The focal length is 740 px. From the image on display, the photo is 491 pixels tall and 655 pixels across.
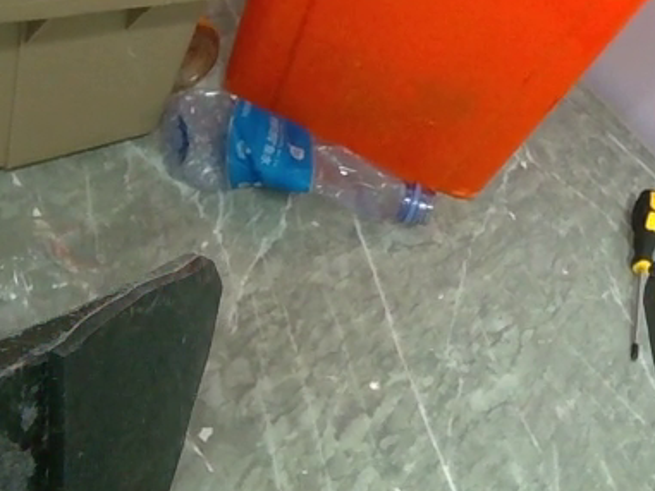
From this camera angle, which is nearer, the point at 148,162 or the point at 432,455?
the point at 432,455

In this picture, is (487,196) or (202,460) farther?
(487,196)

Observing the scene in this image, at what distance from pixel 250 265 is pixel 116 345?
40.6 cm

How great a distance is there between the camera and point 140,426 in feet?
0.404

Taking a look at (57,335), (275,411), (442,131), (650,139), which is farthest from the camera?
(650,139)

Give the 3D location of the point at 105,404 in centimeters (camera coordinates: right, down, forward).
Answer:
(-3.0, 2.2, 11.2)

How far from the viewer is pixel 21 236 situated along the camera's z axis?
1.568ft

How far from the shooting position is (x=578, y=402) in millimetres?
543

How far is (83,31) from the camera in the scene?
16.41 inches

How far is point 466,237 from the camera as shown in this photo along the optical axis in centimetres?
60.5

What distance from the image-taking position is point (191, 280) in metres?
0.143

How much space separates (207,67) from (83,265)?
0.195m

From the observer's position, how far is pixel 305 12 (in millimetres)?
509

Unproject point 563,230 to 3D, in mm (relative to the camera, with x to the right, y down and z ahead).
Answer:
(214, -13, 652)

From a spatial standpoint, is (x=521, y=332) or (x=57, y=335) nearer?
(x=57, y=335)

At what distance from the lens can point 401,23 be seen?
495 mm

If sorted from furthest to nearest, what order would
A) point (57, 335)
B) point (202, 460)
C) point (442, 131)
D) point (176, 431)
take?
point (442, 131)
point (202, 460)
point (176, 431)
point (57, 335)

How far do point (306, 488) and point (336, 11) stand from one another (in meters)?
0.303

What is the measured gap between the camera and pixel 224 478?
0.433 meters

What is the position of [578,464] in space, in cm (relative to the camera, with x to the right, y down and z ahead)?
(17.6, 15.4, 51.0)

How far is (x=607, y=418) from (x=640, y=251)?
183 mm

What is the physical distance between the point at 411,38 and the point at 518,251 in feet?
0.700

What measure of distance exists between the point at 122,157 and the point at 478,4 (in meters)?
0.264
